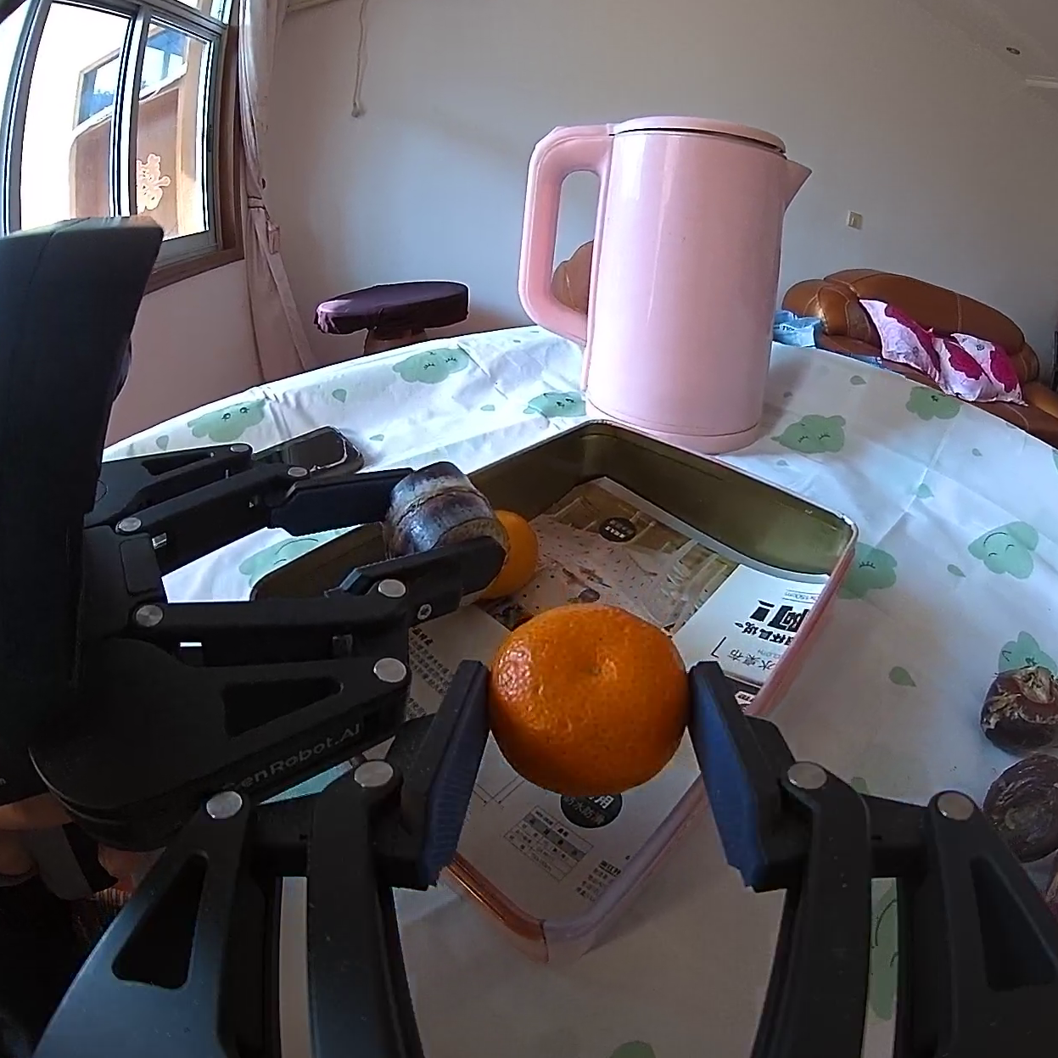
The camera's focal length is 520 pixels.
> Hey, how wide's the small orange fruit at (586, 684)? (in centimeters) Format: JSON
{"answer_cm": 4.3}
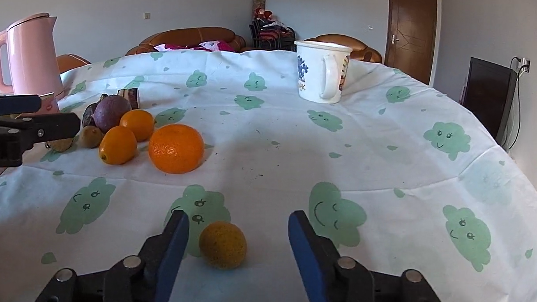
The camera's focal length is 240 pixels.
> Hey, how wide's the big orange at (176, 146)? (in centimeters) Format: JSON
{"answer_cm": 4.7}
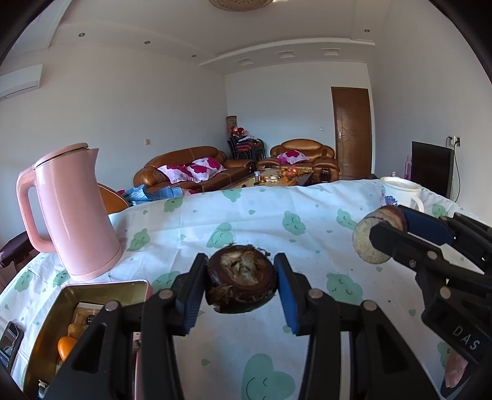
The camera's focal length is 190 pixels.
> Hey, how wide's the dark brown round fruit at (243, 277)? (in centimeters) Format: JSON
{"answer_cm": 3.7}
